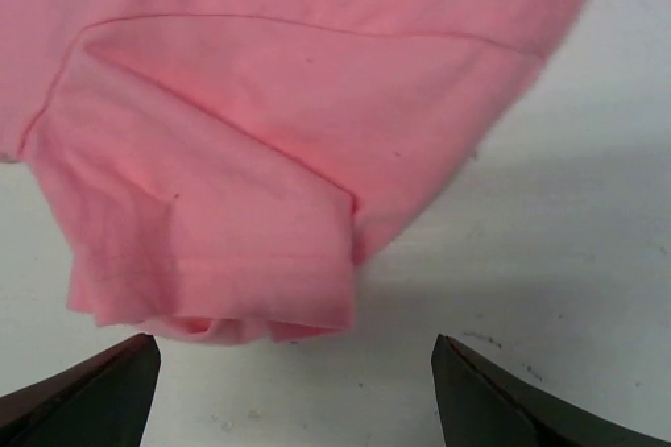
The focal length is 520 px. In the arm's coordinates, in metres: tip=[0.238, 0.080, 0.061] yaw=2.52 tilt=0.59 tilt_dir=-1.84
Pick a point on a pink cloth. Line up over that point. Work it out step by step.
Pink cloth: at (230, 131)
Spot straight below the gripper: (315, 316)
Error right in the picture ≈ -0.036 m
Error up in the picture ≈ 0.058 m
Picture right, in the arm's axes = (cos(yaw), sin(yaw)) = (cos(2.52), sin(2.52)) = (-0.813, 0.582)
Picture up, in the arm's axes = (-sin(yaw), cos(yaw)) = (-0.582, -0.813)
Move = error right × picture right + error up × picture up = -0.036 × (-0.813, 0.582) + 0.058 × (-0.582, -0.813) = (-0.004, -0.068) m
Goal = tip + move = (0.238, 0.080) + (-0.004, -0.068) = (0.234, 0.012) m
Length of the move = √((-0.004)² + (-0.068)²) = 0.068 m
Already lined up (within 0.02 m)? 0.068 ≥ 0.02, so no
